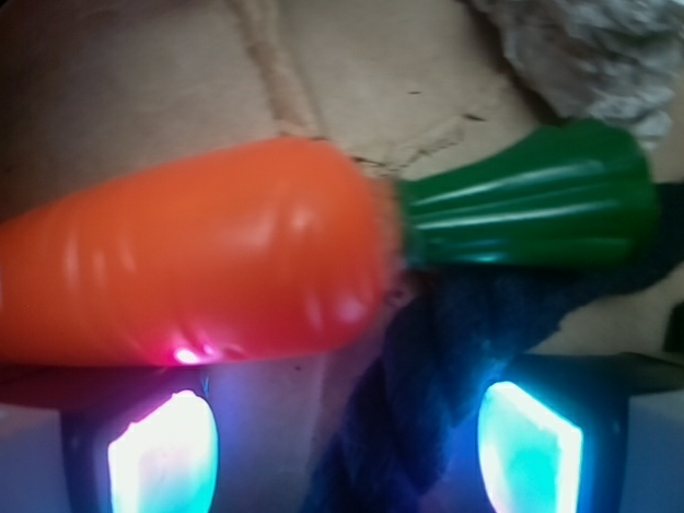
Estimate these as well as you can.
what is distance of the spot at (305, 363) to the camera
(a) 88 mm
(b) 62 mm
(a) 88 mm
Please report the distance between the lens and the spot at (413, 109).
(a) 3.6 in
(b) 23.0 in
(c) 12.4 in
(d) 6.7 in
(a) 3.6 in
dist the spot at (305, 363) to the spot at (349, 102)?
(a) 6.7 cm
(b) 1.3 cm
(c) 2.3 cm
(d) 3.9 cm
(a) 6.7 cm
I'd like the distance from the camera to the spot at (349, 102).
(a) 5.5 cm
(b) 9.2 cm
(b) 9.2 cm
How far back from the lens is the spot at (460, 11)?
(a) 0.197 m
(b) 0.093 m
(b) 0.093 m
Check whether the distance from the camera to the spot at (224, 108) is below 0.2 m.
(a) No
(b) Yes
(b) Yes
